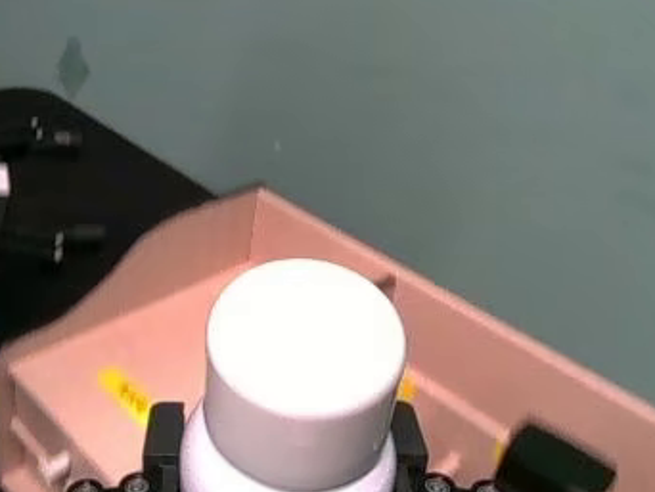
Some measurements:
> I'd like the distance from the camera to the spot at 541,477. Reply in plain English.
It's 28.9 centimeters away.
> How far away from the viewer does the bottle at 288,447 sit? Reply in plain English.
12.5 centimeters, roughly.
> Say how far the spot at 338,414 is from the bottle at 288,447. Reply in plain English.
Roughly 1.1 centimeters in a straight line.
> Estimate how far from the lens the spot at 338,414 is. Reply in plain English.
12.1 centimeters, roughly.
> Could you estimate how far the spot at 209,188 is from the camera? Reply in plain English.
It's 75.8 centimeters away.
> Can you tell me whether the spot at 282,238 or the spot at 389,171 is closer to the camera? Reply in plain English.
The spot at 282,238 is the nearer one.
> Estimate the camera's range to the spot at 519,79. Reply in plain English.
Approximately 51.1 centimeters.
